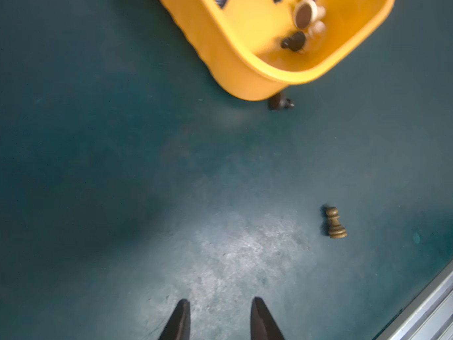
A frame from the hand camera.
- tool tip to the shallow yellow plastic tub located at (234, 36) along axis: 87 millimetres
